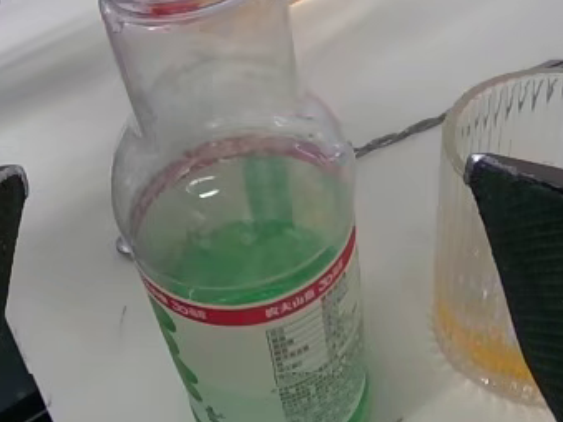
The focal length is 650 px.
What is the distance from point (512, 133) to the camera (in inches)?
8.92

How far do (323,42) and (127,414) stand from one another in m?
0.26

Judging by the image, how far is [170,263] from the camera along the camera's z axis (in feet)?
0.51

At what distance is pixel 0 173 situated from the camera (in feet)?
0.30

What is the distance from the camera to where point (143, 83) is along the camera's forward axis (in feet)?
0.43

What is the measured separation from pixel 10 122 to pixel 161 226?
284 mm

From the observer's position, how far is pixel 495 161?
0.334ft

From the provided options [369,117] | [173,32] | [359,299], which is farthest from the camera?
[369,117]

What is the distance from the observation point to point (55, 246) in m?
0.31

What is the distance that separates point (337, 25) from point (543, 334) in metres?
0.36

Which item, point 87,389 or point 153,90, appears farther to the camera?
point 87,389

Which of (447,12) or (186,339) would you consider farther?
(447,12)

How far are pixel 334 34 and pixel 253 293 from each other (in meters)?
0.29

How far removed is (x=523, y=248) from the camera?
95mm

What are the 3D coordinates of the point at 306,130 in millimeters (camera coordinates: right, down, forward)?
(5, -18, 149)

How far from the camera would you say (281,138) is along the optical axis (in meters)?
0.14

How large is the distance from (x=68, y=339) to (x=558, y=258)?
0.23 m

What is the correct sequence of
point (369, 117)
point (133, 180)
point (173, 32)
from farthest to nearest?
point (369, 117), point (133, 180), point (173, 32)

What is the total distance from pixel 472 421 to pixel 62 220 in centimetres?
20.5

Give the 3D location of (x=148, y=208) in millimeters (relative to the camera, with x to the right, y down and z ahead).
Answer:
(-31, -1, 150)

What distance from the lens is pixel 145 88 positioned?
0.431 feet

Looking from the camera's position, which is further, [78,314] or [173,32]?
[78,314]

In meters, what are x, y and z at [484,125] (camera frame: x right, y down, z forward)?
(0.065, -0.028, 0.220)
